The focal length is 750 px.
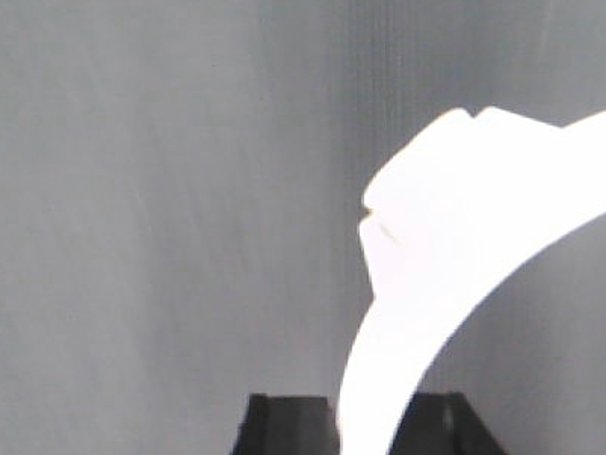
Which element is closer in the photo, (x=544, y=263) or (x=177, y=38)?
(x=544, y=263)

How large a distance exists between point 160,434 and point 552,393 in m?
0.125

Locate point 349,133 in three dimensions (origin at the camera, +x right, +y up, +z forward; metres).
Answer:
(0.015, 0.030, 0.240)

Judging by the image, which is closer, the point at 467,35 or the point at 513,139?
the point at 513,139

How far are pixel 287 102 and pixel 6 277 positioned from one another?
11.3 centimetres

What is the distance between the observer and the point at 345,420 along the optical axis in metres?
0.103

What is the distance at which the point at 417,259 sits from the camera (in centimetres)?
10.0

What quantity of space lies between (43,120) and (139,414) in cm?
10.4

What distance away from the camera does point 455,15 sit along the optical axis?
9.26 inches

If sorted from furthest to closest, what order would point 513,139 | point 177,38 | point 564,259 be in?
1. point 177,38
2. point 564,259
3. point 513,139

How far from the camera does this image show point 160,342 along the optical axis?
0.247m

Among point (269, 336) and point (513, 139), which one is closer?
point (513, 139)

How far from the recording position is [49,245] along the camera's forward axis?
0.259 m

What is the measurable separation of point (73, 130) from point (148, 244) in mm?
47

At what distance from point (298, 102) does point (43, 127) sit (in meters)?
0.087

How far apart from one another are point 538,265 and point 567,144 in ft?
0.457

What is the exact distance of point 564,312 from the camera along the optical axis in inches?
8.91

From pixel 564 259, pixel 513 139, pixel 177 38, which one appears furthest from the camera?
pixel 177 38

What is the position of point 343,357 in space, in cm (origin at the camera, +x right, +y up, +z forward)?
(1.3, -4.2, 23.7)

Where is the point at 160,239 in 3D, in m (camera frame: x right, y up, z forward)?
(-0.046, -0.004, 0.249)

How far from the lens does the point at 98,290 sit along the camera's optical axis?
0.254 m

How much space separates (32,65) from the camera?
0.858ft

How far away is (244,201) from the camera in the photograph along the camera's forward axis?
9.59 inches
